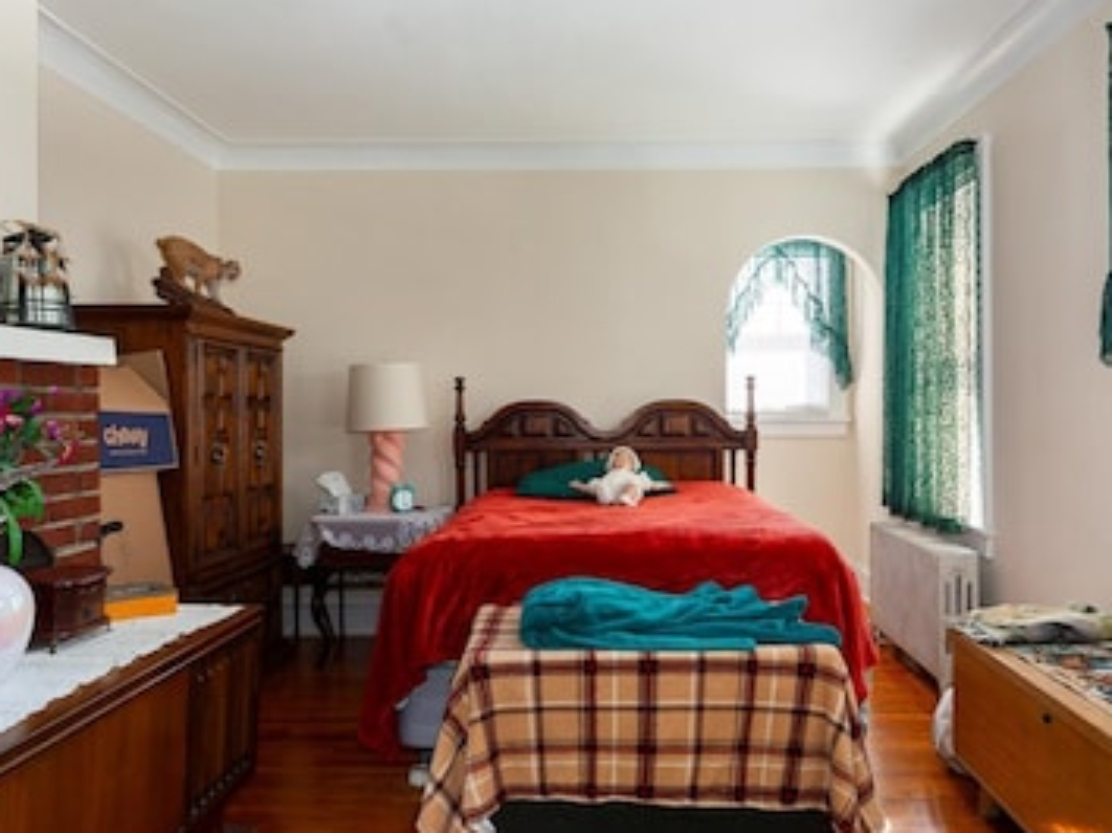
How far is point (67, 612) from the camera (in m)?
1.895
